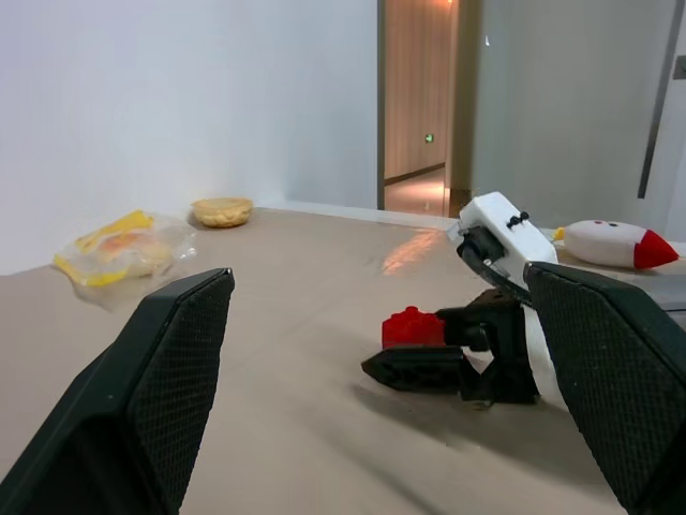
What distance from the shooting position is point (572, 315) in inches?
3.21

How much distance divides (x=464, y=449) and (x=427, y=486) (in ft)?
0.107

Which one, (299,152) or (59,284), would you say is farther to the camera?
(299,152)

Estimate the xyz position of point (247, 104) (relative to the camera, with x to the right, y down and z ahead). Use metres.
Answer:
(-0.186, -0.295, 0.813)

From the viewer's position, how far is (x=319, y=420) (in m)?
0.250

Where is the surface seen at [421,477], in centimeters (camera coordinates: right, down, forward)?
(3.9, 10.9, 20.8)

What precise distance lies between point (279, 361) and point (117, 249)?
30.4 cm

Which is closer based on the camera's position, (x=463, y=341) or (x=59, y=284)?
(x=463, y=341)

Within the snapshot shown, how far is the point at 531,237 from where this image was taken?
21.7 cm

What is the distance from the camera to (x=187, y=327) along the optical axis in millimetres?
73

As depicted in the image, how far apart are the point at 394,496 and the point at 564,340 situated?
151 millimetres

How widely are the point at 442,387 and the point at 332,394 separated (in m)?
0.069

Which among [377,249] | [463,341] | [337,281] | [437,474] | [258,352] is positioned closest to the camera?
[437,474]

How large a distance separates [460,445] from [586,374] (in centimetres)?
16.9

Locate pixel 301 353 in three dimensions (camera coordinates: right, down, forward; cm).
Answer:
(-3.2, 7.3, 32.2)

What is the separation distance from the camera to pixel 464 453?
8.68 inches

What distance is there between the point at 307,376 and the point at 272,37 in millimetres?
754

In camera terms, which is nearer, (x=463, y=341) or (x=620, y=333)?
(x=620, y=333)

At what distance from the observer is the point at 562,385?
8.6cm

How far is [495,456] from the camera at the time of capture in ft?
0.715

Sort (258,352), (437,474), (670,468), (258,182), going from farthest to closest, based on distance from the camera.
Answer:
(258,182), (258,352), (437,474), (670,468)

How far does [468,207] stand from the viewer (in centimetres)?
22.2

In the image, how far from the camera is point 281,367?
0.305 m
